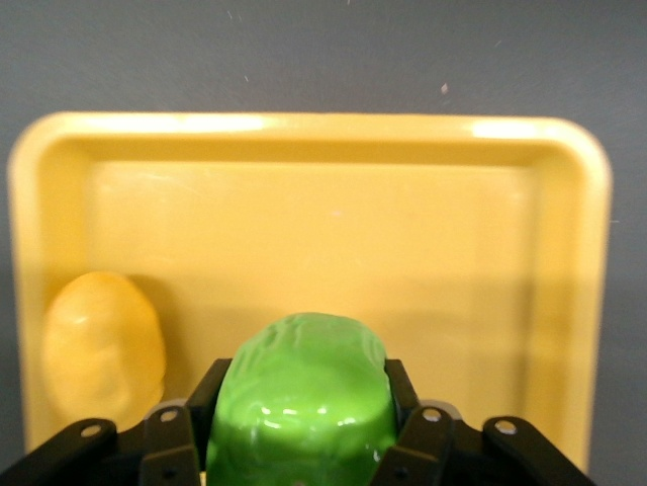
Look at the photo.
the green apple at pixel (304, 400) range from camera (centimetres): 12.2
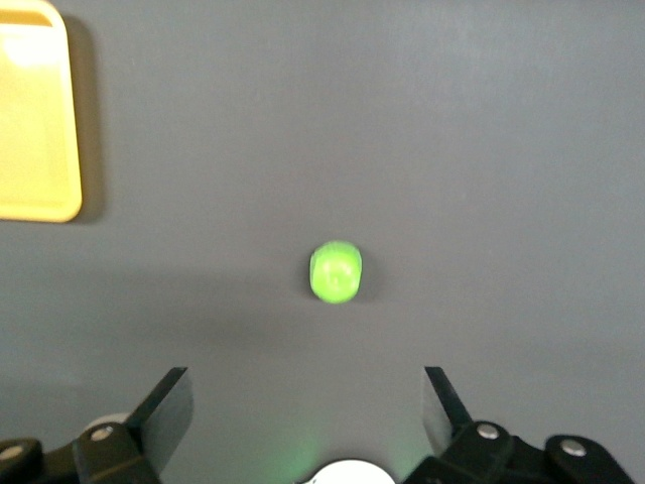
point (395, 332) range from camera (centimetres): 56.4
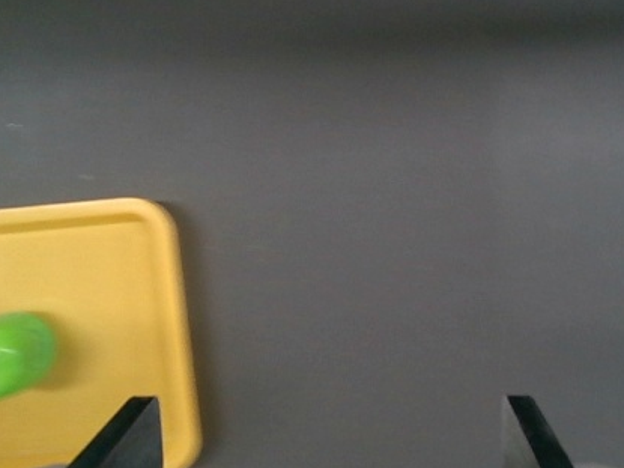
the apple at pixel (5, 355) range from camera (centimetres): 52.4
